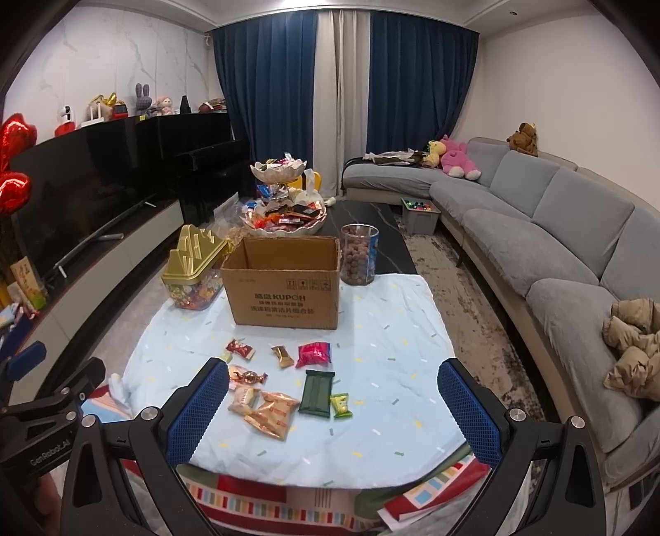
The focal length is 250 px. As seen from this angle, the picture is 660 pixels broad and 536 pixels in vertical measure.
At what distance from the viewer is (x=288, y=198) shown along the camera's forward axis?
1.166 meters

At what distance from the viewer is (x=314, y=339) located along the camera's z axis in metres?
0.525

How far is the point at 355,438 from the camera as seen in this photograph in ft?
1.135

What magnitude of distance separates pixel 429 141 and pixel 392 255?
2.386 meters

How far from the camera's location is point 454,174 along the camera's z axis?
2045mm

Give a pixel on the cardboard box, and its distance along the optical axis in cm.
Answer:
(285, 284), 47.8 cm

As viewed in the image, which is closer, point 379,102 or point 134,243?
point 134,243

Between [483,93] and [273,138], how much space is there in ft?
8.239

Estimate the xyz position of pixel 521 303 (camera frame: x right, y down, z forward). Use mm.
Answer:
(774, 80, 843)

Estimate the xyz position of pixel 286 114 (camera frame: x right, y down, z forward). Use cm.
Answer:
(-51.9, -183.8, 228.0)

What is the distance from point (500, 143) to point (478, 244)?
1.637 meters

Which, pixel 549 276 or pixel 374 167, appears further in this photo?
pixel 374 167

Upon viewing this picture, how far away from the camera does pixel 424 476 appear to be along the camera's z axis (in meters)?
0.276

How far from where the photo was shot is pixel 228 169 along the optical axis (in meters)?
2.079

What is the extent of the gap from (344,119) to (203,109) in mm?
1563

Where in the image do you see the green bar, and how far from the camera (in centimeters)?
[316, 391], 41.4 centimeters

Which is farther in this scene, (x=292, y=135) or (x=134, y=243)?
(x=292, y=135)

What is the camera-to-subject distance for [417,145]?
2.493 meters

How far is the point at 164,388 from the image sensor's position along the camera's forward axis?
0.395 metres
